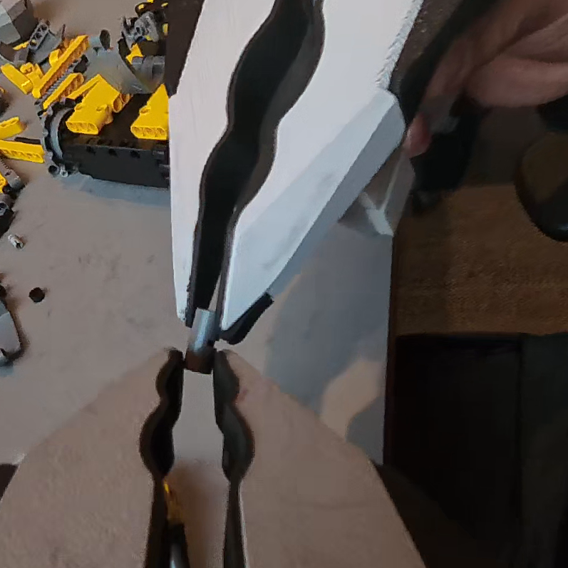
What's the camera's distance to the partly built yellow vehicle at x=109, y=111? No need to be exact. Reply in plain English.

In this image, the depth of the partly built yellow vehicle at x=109, y=111 is roughly 33cm.

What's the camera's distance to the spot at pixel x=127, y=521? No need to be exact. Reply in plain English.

In this image, the depth of the spot at pixel x=127, y=521 is roughly 8cm.

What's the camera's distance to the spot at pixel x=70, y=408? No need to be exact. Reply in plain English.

In this image, the depth of the spot at pixel x=70, y=408 is roughly 24cm.

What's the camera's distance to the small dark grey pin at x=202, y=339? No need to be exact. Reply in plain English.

In this image, the depth of the small dark grey pin at x=202, y=339 is roughly 15cm.

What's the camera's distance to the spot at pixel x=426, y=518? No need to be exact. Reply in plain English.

In this image, the depth of the spot at pixel x=426, y=518 is roughly 8cm.

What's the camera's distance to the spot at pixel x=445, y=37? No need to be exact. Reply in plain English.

In this image, the depth of the spot at pixel x=445, y=37 is roughly 14cm.

